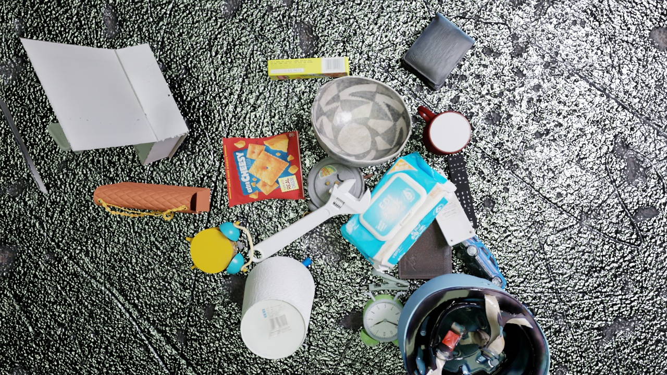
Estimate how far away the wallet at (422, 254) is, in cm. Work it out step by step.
Edges: (433, 220), (433, 277)
Real size ≈ 10.7 cm
Size in the image = 277 - 220 = 57 px
Focal length ≈ 480 px
Distance from the camera = focal length · real size / size in the image = 480 · 10.7 / 57 = 90.1 cm
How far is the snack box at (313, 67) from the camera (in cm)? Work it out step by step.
Edges: (267, 70), (349, 66)
Real size ≈ 15.0 cm
Size in the image = √((349 - 267)² + (70 - 66)²) = 82 px
Distance from the camera = focal length · real size / size in the image = 480 · 15.0 / 82 = 87.8 cm
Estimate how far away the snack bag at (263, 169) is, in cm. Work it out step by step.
Edges: (225, 172), (301, 164)
Real size ≈ 14.3 cm
Size in the image = √((301 - 225)² + (172 - 164)²) = 76 px
Distance from the camera = focal length · real size / size in the image = 480 · 14.3 / 76 = 90.3 cm
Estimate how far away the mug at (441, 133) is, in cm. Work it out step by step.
Edges: (423, 130), (471, 130)
Real size ≈ 8.6 cm
Size in the image = 471 - 423 = 48 px
Distance from the camera = focal length · real size / size in the image = 480 · 8.6 / 48 = 86.0 cm
